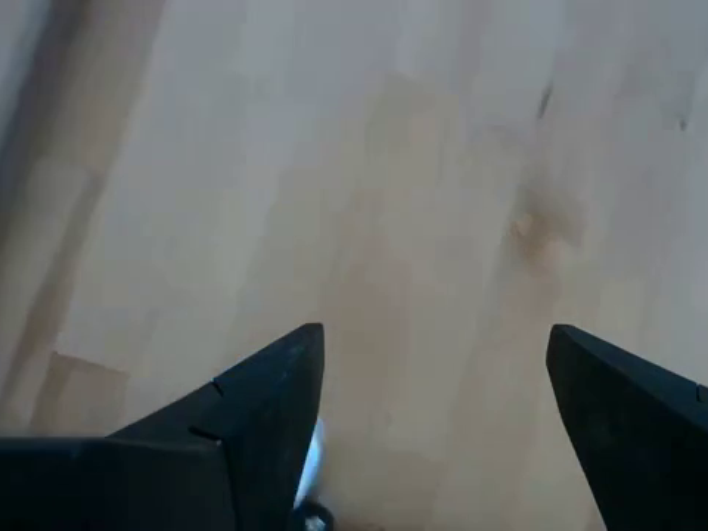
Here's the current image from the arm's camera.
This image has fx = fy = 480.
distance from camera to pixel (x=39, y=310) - 289 millimeters
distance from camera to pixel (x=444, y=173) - 289 millimeters
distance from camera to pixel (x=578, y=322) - 281 millimeters
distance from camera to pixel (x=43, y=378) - 287 millimeters
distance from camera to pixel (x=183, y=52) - 296 millimeters
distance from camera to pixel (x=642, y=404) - 70 millimeters
